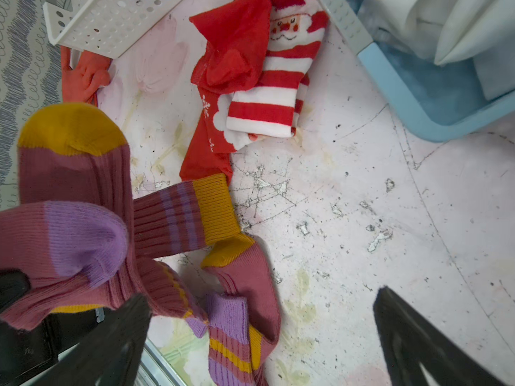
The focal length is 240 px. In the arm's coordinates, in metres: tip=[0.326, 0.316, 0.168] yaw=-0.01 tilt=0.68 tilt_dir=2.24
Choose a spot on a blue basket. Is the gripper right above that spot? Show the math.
Blue basket: pixel (439, 102)
Going straight down, the gripper lands at: (330, 233)
Error right in the image ≈ 0.086 m
Error up in the image ≈ 0.105 m
Image right, in the arm's axes = (cos(yaw), sin(yaw)) = (cos(-0.01), sin(-0.01)) = (1.000, -0.010)
Image up, in the arm's axes = (-sin(yaw), cos(yaw)) = (0.010, 1.000)
Move = error right · image right + error up · image up = 0.086 · (1.000, -0.010) + 0.105 · (0.010, 1.000) = (0.087, 0.104) m
Target = tip + move = (0.326, 0.316) + (0.087, 0.104) = (0.413, 0.420) m
Distance to move = √(0.087² + 0.104²) = 0.136 m
Lined up (within 0.02 m)? 0.136 ≥ 0.02, so no
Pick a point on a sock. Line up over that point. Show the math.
Sock: pixel (263, 107)
Going straight down, the gripper lands at: (330, 233)
Error right in the image ≈ -0.055 m
Error up in the image ≈ 0.111 m
Image right, in the arm's axes = (cos(yaw), sin(yaw)) = (cos(-0.01), sin(-0.01)) = (1.000, -0.010)
Image up, in the arm's axes = (-sin(yaw), cos(yaw)) = (0.010, 1.000)
Move = error right · image right + error up · image up = -0.055 · (1.000, -0.010) + 0.111 · (0.010, 1.000) = (-0.054, 0.112) m
Target = tip + move = (0.326, 0.316) + (-0.054, 0.112) = (0.272, 0.428) m
Distance to move = √((-0.054)² + 0.112²) = 0.124 m
Lined up before the move (within 0.02 m)? 0.124 ≥ 0.02, so no
